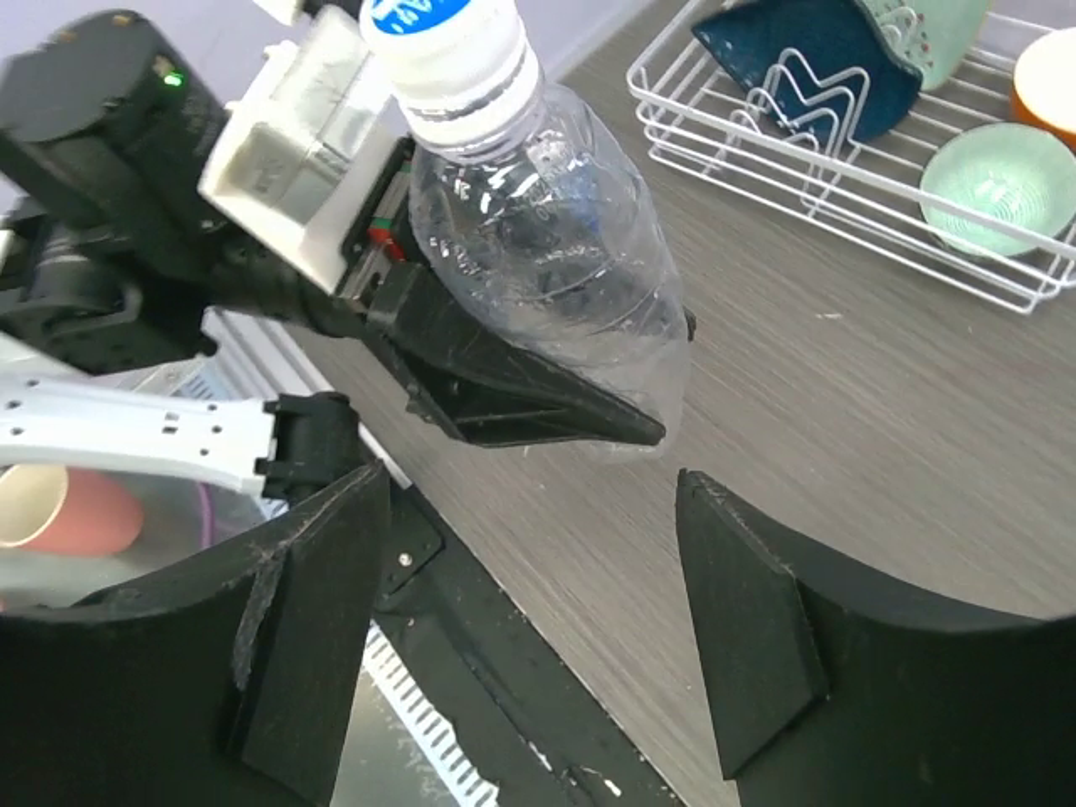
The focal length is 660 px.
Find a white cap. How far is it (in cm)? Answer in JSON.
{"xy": [458, 58], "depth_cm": 12.3}
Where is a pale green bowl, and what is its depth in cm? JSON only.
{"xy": [1011, 172], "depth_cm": 52.6}
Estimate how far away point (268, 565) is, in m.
0.086
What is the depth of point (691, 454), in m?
0.562
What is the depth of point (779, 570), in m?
0.086
